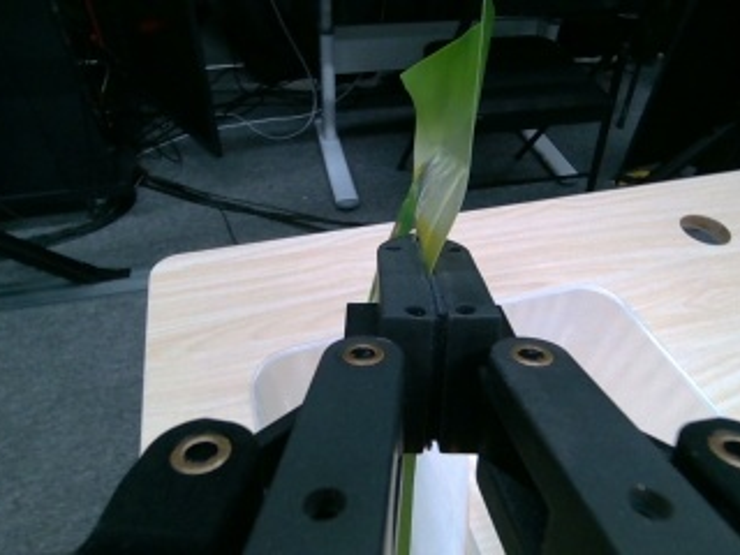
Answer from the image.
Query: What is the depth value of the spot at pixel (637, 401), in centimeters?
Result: 31.1 centimeters
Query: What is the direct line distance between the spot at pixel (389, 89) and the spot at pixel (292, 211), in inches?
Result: 32.8 inches
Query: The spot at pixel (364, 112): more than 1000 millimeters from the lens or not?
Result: Yep
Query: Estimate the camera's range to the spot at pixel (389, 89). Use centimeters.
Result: 201.5 centimeters
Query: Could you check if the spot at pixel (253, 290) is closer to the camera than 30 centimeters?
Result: Nope
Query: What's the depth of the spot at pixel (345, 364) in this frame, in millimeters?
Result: 74 millimeters
